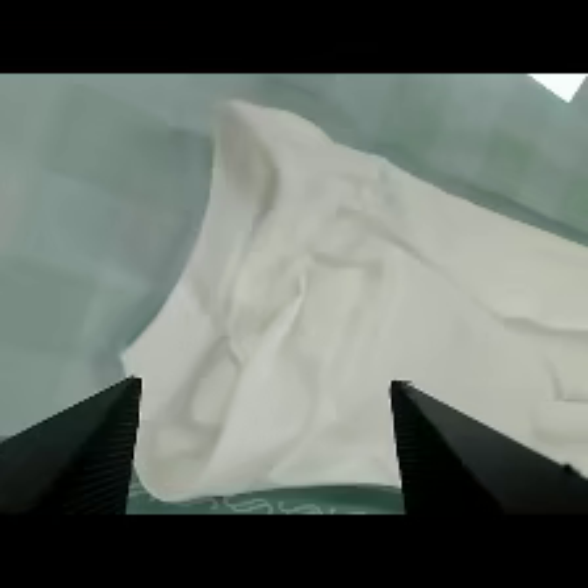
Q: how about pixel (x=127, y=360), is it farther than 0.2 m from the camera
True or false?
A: True.
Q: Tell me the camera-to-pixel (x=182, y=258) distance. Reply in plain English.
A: Pixel (x=182, y=258) appears at a camera distance of 0.303 m.
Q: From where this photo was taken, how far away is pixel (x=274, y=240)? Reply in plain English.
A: From the viewpoint of this photo, pixel (x=274, y=240) is 0.319 m away.
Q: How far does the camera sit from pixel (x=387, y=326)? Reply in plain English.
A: The camera is separated from pixel (x=387, y=326) by 0.370 m.
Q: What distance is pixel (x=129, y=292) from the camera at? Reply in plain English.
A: Measured from the camera, pixel (x=129, y=292) is 0.294 m away.
